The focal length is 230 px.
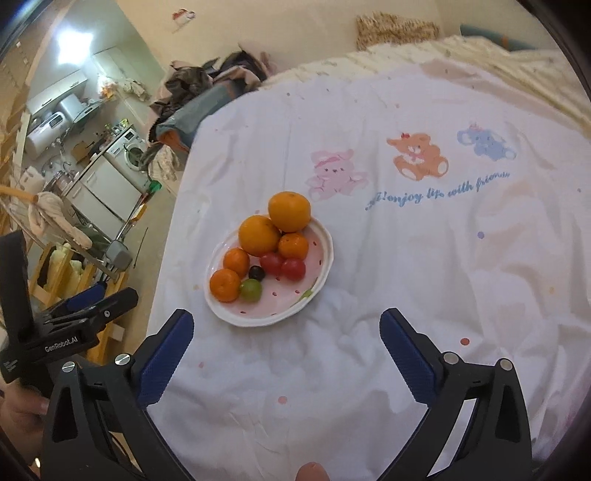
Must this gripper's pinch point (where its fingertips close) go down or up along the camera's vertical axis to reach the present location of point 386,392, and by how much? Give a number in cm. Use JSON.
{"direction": "down", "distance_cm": 9.8}

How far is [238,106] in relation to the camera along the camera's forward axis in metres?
0.647

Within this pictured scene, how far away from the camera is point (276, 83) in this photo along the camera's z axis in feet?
2.554

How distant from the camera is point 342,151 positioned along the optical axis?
0.423m

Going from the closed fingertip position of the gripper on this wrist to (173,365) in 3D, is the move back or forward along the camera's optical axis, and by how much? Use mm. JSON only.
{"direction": "back", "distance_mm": 48}

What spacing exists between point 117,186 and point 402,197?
2.765m

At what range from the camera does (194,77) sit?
2.187 ft

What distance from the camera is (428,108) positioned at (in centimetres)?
38.9

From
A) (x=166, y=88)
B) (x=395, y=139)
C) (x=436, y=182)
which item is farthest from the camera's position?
(x=166, y=88)

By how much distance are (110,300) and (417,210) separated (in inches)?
14.51

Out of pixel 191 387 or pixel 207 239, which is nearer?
pixel 191 387

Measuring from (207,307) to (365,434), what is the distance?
269mm

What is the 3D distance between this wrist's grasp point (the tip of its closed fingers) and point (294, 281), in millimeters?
178

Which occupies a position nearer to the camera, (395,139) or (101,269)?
(395,139)

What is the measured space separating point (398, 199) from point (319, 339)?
0.736 ft

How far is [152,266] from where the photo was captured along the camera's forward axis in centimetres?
139.4

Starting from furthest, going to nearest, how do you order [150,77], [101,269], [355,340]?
1. [150,77]
2. [101,269]
3. [355,340]

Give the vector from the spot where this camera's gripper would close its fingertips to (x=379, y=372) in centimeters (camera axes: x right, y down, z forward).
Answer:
(8.9, 8.6, 5.5)

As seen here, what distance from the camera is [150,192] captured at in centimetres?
230.2

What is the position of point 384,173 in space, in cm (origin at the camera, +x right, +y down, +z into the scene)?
(16.1, -11.9, 33.5)

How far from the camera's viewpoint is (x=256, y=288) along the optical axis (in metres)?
0.298

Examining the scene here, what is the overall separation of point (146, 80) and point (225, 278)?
3524mm

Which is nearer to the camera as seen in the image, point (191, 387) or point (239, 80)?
point (191, 387)

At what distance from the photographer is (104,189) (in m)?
1.835

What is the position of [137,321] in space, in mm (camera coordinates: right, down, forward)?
(-928, 469, 1136)

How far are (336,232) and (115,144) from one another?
2.896 m

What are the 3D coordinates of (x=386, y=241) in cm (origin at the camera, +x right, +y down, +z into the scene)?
(12.8, -0.5, 27.2)
